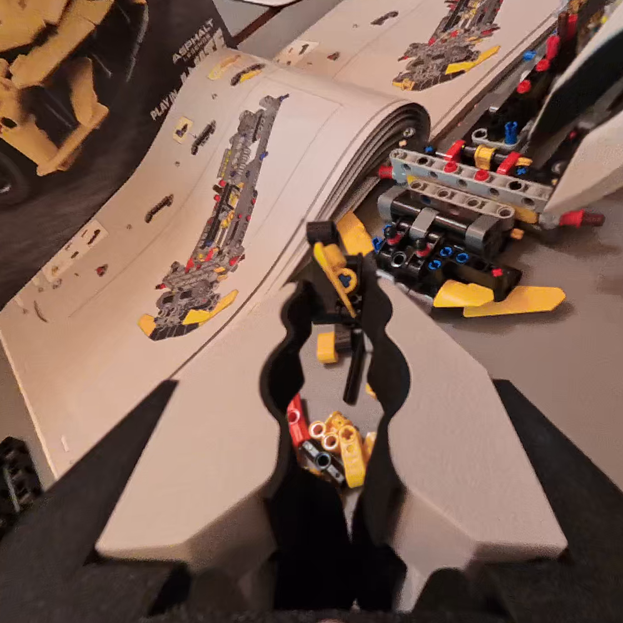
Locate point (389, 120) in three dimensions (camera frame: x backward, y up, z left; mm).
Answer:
(-235, 96, -41)

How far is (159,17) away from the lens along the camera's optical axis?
0.347 meters

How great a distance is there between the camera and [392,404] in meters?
0.099

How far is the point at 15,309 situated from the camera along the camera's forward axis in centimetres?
32.8

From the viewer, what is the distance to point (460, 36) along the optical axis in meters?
0.304

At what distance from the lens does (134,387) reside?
0.797ft

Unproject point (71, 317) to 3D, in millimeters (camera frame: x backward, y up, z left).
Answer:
(-298, -6, 153)

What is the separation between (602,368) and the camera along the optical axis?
0.523ft

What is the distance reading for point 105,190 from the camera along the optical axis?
357 millimetres

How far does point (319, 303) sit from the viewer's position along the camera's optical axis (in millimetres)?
138

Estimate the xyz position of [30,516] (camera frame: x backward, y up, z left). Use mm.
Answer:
(-68, -31, 42)

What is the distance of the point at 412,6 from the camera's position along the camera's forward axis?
350mm
